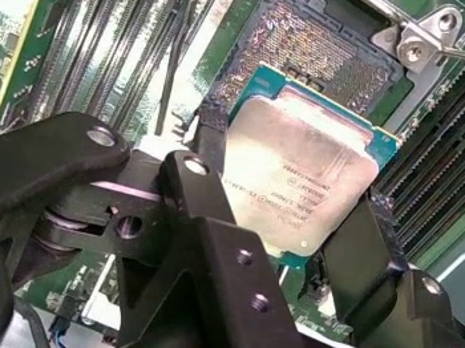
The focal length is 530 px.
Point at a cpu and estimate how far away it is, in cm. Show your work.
Pixel: (303, 169)
Edge pixels: (226, 128), (354, 206)
Size in the image = √((354 - 226)² + (206 - 128)²) = 150 px
True size ≈ 4.3 cm
Distance from the camera = focal length × true size / size in the image = 530 × 4.3 / 150 = 15.2 cm
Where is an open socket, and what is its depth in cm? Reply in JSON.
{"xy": [312, 27], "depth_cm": 16.4}
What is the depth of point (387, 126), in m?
0.18
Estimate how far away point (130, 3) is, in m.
0.16
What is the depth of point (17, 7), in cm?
16.5
